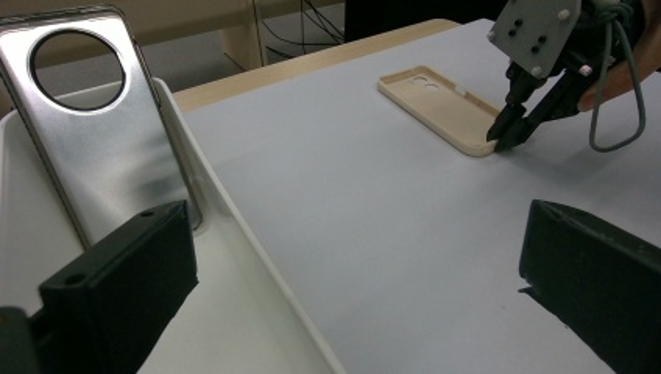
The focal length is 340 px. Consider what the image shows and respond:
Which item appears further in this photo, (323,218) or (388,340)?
(323,218)

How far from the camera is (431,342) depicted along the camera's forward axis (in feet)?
0.659

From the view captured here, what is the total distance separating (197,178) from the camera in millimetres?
258

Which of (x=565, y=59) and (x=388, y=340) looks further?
(x=565, y=59)

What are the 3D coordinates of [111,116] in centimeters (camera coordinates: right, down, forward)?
(-15.2, -5.0, 23.4)

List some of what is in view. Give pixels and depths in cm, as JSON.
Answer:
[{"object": "beige phone case", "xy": [437, 103], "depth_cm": 39.7}, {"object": "long white tray", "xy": [237, 226], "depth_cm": 15.5}]

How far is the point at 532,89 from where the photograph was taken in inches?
11.50

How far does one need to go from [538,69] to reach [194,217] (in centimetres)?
28.4

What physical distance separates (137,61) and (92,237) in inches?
5.03

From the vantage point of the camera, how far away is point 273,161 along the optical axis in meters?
0.323

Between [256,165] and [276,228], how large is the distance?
81 mm

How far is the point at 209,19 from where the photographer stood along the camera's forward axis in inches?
61.08

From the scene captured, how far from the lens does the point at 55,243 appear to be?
197mm

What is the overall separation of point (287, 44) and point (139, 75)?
2090mm

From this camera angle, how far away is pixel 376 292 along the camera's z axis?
0.225 m

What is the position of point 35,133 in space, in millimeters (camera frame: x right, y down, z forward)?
(-190, -35, 216)

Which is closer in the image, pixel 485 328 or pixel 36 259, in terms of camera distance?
pixel 36 259

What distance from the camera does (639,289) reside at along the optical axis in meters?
0.062
